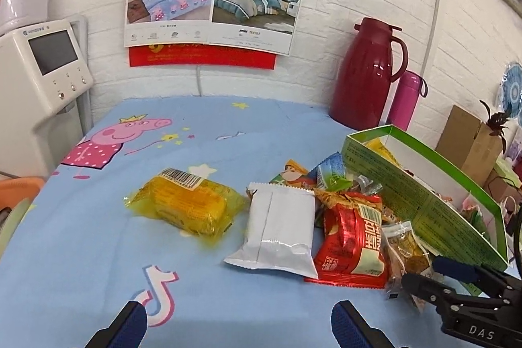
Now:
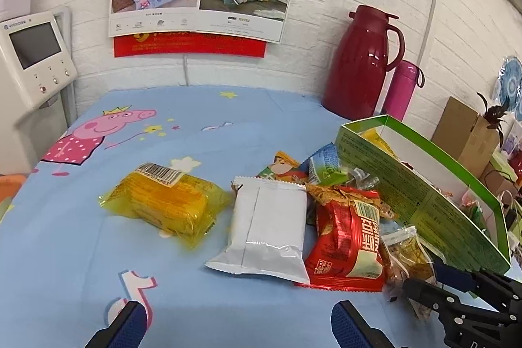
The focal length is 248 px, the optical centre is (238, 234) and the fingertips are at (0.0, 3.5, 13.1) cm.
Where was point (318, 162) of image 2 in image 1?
[326, 170]
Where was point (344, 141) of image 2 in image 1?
[349, 150]
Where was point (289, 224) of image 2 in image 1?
[299, 225]
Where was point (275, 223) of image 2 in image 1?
[287, 223]
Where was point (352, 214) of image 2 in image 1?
[356, 216]
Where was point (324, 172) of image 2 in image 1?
[330, 178]
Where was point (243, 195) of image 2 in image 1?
[257, 199]
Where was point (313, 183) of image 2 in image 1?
[321, 189]
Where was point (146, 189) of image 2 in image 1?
[169, 192]
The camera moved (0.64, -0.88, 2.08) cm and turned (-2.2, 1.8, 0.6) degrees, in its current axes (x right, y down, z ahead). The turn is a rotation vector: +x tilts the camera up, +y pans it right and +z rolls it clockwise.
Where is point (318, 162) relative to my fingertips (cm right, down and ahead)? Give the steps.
In image 1: (326, 170)
Lens distortion: small
With the camera's turn undone = (326, 170) rotated by (2.2, -1.8, -0.6) degrees = (317, 160)
Shift in y = 160 - 162 = -2 px, too small to triangulate
Estimated depth ~ 22.9 cm
Right of the camera ~ 7.9 cm
Down from the camera ~ -7.1 cm
Offset = (right, down, depth) - fingertips = (7.9, -7.1, 22.9) - (0.0, 3.5, 13.1) = (7.9, -10.6, 9.8) cm
Is that point where the fingertips would close? no
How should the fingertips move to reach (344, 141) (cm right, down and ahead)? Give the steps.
In image 1: (349, 150)
Lens distortion: too large to triangulate
Estimated depth ~ 27.4 cm
Right of the camera ~ 13.1 cm
Down from the camera ~ -11.6 cm
Offset = (right, down, depth) - fingertips = (13.1, -11.6, 27.4) - (0.0, 3.5, 13.1) = (13.1, -15.1, 14.3) cm
Is that point where the fingertips would close? no
